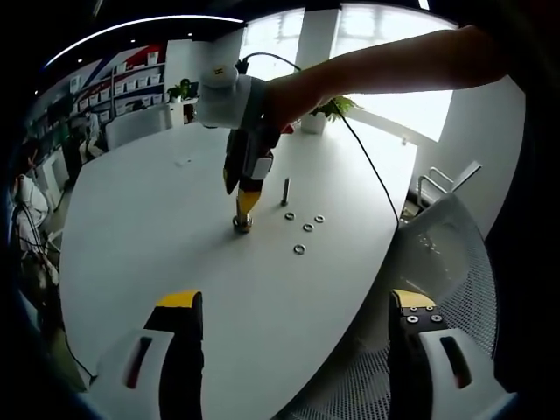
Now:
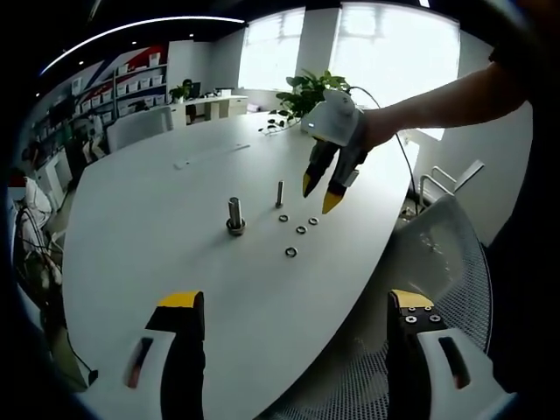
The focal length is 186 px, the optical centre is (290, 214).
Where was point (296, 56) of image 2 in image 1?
[294, 57]
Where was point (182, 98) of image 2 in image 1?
[180, 97]
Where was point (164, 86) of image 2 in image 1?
[162, 85]
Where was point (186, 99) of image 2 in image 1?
[184, 98]
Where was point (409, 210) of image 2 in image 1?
[406, 211]
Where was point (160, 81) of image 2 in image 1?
[158, 80]
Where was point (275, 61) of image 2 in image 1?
[273, 61]
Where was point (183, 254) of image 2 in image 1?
[186, 252]
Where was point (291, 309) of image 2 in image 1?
[302, 307]
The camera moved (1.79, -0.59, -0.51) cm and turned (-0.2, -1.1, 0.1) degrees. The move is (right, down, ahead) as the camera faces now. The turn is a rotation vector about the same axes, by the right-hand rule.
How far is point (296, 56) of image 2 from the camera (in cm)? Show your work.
Match in image 1: (294, 57)
Lens distortion: too large to triangulate
Estimated depth ≈ 213.9 cm
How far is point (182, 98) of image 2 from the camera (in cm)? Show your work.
Match in image 1: (180, 97)
Lens distortion: too large to triangulate
Estimated depth ≈ 214.1 cm
